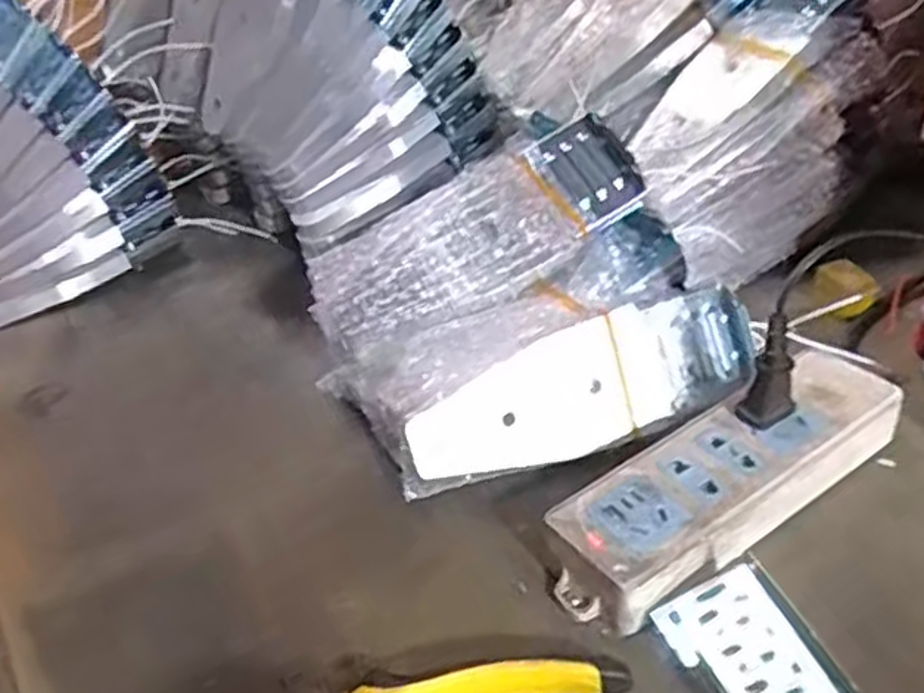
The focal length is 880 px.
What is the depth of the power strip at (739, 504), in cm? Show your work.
Edge pixels: (559, 604), (875, 374)
Real size ≈ 17.6 cm
Size in pixels = √((875 − 559)² + (604 − 374)²) = 391 px
Depth = focal length × real size / size in pixels = 880 × 17.6 / 391 = 39.6 cm
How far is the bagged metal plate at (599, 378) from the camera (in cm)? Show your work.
Edge pixels: (408, 452), (748, 326)
Real size ≈ 17.8 cm
Size in pixels = √((748 − 408)² + (452 − 326)²) = 363 px
Depth = focal length × real size / size in pixels = 880 × 17.8 / 363 = 43.2 cm
